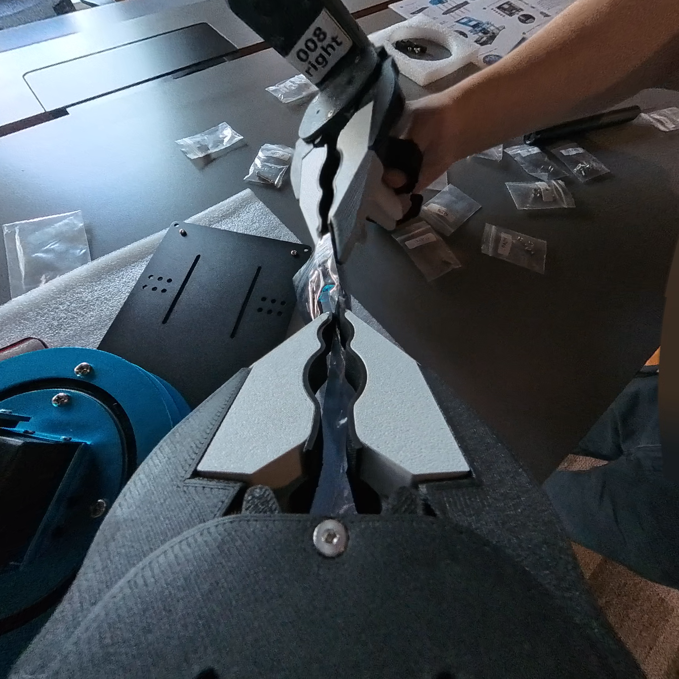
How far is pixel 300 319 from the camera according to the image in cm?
23.0

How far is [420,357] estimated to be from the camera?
225 mm

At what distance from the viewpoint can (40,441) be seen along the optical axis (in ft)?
0.329

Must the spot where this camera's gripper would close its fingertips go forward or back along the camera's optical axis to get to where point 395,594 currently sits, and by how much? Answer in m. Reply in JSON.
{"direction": "back", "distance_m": 0.109}

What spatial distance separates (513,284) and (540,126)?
137mm

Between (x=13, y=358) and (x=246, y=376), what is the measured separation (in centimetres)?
12.8

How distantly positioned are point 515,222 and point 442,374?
187 millimetres

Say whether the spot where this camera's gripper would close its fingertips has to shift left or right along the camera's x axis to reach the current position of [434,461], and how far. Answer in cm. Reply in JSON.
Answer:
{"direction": "right", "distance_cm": 2.3}

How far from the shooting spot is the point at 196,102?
1.137ft

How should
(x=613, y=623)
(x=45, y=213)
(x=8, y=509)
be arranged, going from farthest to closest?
1. (x=613, y=623)
2. (x=45, y=213)
3. (x=8, y=509)

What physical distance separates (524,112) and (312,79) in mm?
173

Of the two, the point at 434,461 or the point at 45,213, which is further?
the point at 45,213

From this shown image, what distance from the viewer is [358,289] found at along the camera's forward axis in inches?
9.74

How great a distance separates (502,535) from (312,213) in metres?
0.177

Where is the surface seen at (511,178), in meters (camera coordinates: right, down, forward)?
(0.189, -0.176, 0.312)

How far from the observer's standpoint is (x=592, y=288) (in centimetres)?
25.7

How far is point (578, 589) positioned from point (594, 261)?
0.322 m

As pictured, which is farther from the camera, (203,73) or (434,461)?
(203,73)

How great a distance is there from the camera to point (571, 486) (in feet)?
1.904

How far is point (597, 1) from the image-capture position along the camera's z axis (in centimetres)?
19.9

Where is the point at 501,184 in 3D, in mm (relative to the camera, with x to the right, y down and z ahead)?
(175, -167, 308)

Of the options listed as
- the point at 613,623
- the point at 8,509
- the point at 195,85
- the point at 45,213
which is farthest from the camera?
the point at 613,623

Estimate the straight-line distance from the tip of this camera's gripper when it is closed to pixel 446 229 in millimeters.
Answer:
189

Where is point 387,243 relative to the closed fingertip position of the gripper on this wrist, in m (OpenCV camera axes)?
(0.046, -0.077, 0.117)

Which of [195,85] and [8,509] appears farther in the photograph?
[195,85]

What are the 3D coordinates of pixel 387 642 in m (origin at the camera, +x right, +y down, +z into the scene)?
(0.007, 0.042, 0.039)

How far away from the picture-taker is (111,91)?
1.146 feet
